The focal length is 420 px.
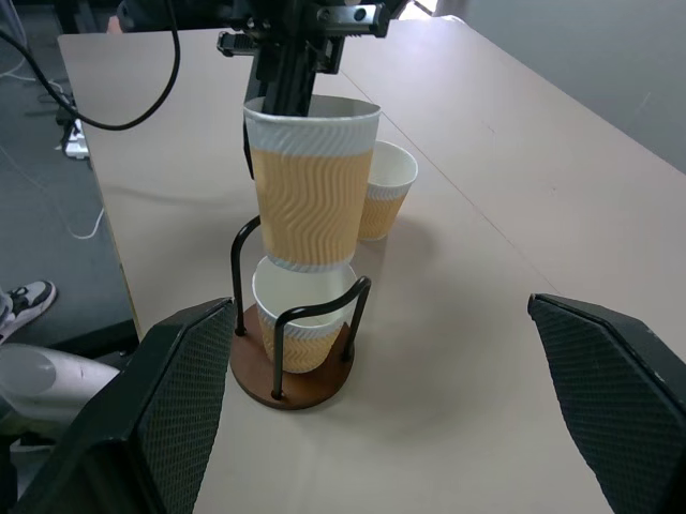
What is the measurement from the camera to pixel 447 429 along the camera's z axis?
333 millimetres

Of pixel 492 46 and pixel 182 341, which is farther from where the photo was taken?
pixel 492 46

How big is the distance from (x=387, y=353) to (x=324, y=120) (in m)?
0.234

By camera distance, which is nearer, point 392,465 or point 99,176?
point 392,465

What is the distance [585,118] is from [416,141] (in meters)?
0.353

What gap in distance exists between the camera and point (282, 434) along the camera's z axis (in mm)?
314

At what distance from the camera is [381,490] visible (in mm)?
299

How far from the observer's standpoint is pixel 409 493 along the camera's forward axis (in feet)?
0.987

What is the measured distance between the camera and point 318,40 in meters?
0.218

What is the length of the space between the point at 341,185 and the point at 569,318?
146 millimetres

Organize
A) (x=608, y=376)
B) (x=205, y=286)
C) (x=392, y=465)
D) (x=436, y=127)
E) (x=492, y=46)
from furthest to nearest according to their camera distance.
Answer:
(x=492, y=46)
(x=436, y=127)
(x=205, y=286)
(x=392, y=465)
(x=608, y=376)

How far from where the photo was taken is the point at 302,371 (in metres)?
0.332

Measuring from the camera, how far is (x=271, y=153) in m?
0.205

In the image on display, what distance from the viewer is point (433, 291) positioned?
0.418 meters

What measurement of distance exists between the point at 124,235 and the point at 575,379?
415 millimetres

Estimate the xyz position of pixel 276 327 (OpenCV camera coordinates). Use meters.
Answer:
(-0.037, 0.041, 0.254)

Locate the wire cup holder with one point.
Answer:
(277,391)

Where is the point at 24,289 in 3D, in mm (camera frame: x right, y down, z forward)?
(-834, 84, 1117)
